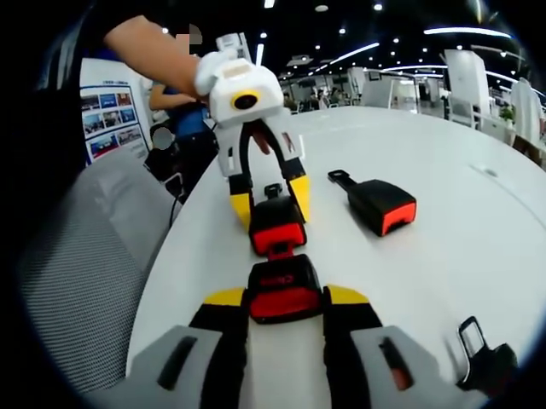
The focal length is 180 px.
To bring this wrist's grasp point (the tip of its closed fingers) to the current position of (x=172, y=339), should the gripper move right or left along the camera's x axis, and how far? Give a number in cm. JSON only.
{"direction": "left", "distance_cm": 4.5}

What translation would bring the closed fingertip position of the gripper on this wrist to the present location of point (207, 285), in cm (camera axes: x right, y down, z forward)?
(-7.4, 1.2, 2.7)

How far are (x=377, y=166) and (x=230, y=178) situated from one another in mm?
237

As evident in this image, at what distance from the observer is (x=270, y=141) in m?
0.199

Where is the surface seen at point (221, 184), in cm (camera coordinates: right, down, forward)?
(-12.4, -5.1, 36.5)

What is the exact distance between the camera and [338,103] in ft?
15.409

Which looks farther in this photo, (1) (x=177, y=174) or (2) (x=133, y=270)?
(1) (x=177, y=174)

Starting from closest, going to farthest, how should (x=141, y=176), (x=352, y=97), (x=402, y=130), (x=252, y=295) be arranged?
(x=252, y=295) → (x=141, y=176) → (x=402, y=130) → (x=352, y=97)

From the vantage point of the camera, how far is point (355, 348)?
47 mm

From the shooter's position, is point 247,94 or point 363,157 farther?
point 363,157

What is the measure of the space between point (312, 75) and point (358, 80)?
1620 millimetres

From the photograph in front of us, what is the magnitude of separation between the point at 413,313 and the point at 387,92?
1.531m

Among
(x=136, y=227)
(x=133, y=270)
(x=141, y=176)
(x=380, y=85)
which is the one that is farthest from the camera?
(x=380, y=85)

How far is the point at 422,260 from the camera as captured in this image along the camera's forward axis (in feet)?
0.371

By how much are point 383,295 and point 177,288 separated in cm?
19.0

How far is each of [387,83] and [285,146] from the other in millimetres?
1493

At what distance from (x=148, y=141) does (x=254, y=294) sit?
8.051ft

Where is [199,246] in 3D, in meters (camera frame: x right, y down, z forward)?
(-0.101, 0.048, 0.206)

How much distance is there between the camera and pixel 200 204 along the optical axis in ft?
1.023

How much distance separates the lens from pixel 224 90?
0.424 feet

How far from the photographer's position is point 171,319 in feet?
0.396

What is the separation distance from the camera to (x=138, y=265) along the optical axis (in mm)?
195

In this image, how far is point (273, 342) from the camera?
0.097m

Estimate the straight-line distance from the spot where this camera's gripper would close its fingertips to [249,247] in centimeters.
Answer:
7.3

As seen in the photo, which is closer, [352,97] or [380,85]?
[380,85]

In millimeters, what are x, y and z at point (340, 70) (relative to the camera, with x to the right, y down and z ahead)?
(2097, -4785, 4594)

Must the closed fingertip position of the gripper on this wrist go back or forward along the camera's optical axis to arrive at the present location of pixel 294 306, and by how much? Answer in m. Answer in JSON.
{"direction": "back", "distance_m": 0.023}
